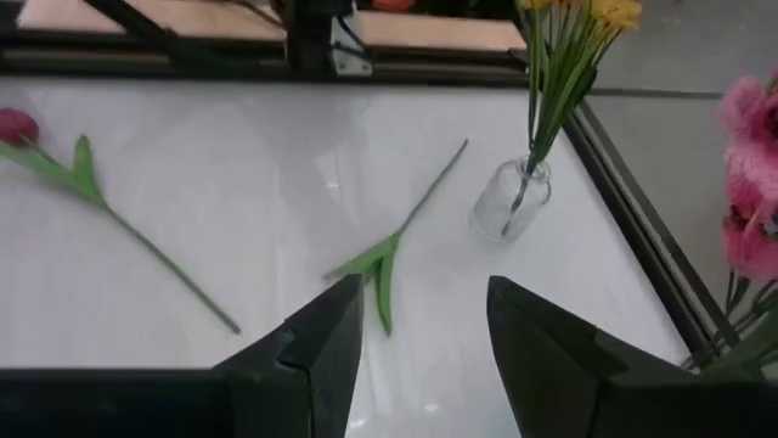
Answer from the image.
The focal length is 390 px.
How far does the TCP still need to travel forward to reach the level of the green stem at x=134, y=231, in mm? About 240 millimeters.
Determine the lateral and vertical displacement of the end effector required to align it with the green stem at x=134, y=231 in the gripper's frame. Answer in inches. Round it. It's 10 inches to the left and 3 inches down in the gripper's frame.
